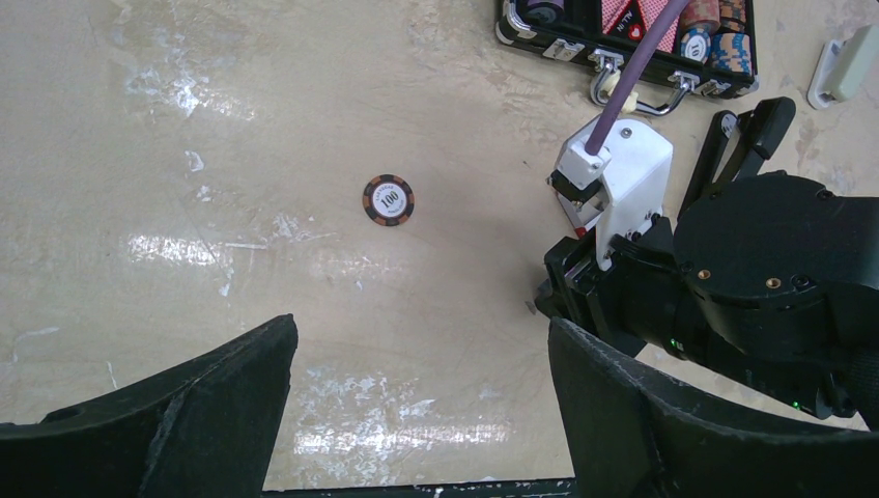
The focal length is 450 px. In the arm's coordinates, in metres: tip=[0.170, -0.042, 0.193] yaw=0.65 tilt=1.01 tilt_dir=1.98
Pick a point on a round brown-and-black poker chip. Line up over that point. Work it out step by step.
Round brown-and-black poker chip: at (389, 197)
Where the gripper would land: (341, 316)
Error right in the picture ~ 0.033 m
Error up in the picture ~ 0.089 m
Picture right, in the arm's axes = (cos(yaw), sin(yaw)) = (cos(0.65), sin(0.65)) = (0.796, 0.605)
Picture up, in the arm's axes = (-sin(yaw), cos(yaw)) = (-0.605, 0.796)
Move = error right * picture right + error up * picture up = 0.033 * (0.796, 0.605) + 0.089 * (-0.605, 0.796) = (-0.028, 0.091) m
Goal = tip + move = (0.170, -0.042) + (-0.028, 0.091) = (0.142, 0.049) m
Distance to move = sqrt((-0.028)**2 + 0.091**2) = 0.095 m
Lined up to begin with (within 0.02 m)? 0.095 >= 0.02, so no
